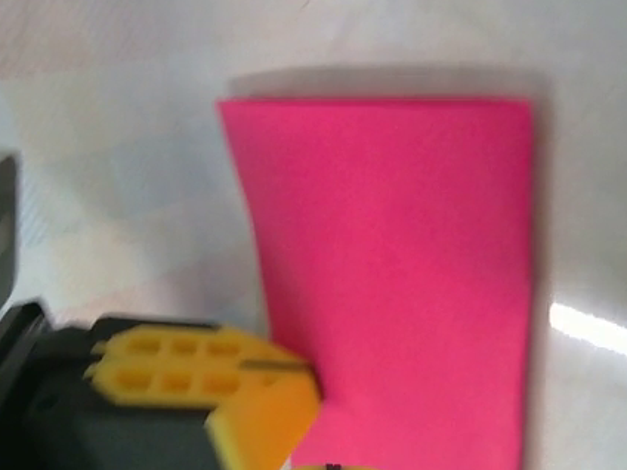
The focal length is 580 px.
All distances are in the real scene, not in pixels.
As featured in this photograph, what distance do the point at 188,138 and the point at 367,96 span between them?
8.2cm

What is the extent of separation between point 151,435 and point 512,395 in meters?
0.089

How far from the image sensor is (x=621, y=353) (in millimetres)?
99

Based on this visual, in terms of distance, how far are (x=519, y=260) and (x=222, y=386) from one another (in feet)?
0.307

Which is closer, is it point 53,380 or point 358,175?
point 358,175

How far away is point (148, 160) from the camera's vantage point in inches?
8.59

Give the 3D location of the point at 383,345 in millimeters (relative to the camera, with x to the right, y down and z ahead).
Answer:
(18, 28, 148)

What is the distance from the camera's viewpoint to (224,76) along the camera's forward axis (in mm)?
165

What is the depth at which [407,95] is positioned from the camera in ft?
0.390

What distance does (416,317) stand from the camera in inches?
5.34

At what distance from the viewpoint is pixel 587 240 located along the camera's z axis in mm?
98

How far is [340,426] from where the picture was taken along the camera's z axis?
17.5cm

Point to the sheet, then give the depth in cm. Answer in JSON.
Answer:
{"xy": [407, 247], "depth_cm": 13.1}

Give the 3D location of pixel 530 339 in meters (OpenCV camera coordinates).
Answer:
(0.043, 0.021, 0.113)

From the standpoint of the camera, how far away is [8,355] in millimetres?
177

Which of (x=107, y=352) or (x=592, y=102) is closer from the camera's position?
(x=592, y=102)

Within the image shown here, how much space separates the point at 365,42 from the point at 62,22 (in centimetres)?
16.5

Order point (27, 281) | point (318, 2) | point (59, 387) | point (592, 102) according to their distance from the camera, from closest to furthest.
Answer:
point (592, 102)
point (318, 2)
point (59, 387)
point (27, 281)
